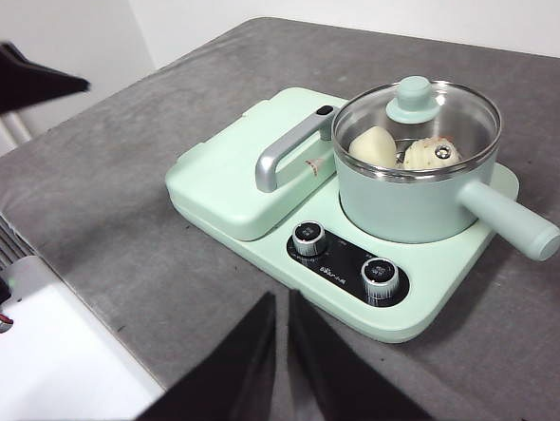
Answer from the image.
From where the picture was taken, the lidded mint-green cylindrical steamer pot located at <415, 181> is about 0.370 metres away.
The depth of the surface at <350, 25> is 0.965 metres.
The depth of the surface at <134, 323> is 0.484 metres.
